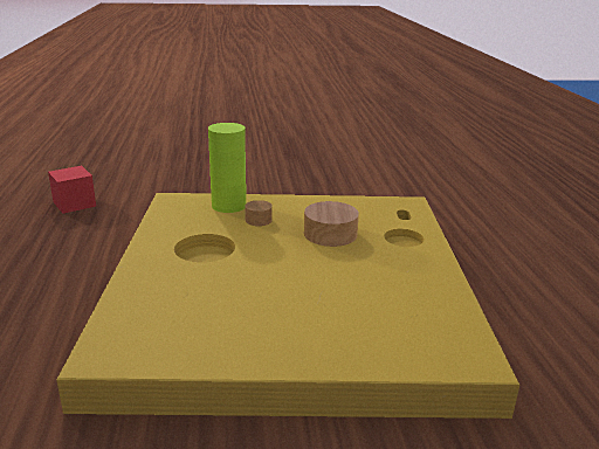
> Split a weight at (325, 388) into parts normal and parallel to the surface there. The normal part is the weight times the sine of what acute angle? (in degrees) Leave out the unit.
1
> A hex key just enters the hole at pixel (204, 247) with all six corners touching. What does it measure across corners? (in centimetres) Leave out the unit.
3.2
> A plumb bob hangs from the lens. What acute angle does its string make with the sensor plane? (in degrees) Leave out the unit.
26
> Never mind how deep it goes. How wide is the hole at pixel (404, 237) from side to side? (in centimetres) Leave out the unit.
2.2
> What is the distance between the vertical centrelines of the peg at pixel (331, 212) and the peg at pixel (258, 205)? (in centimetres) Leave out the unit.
4.3
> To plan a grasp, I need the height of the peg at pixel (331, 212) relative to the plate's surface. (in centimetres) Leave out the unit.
1.3
